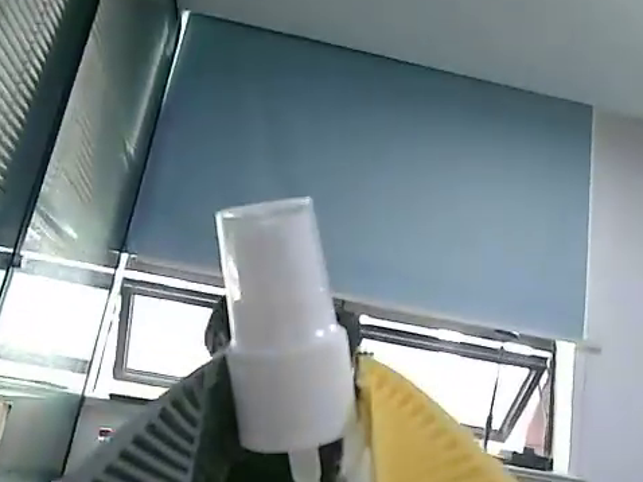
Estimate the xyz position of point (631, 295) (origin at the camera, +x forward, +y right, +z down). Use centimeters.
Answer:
(234.5, 118.0, 20.7)

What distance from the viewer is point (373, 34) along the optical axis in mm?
2272

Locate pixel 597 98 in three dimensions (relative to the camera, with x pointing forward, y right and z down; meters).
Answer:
(2.427, 1.090, -0.560)

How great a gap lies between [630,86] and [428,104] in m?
0.762

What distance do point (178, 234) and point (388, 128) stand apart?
870 millimetres

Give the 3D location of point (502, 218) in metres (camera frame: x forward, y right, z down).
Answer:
(2.261, 0.669, -0.082)

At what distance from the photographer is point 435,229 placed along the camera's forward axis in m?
2.200

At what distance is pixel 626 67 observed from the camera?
225.1 centimetres

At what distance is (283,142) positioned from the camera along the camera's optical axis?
7.221 feet

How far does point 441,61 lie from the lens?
234.7 cm

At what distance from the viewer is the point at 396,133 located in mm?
2284

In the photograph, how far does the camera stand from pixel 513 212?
89.70 inches

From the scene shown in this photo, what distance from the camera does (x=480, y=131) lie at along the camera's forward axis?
7.708 feet

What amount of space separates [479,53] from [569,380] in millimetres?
1249

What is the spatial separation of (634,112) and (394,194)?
1079 millimetres

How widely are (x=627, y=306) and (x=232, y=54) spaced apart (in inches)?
69.59

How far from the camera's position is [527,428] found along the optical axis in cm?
219.8

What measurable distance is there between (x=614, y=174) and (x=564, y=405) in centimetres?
94.9
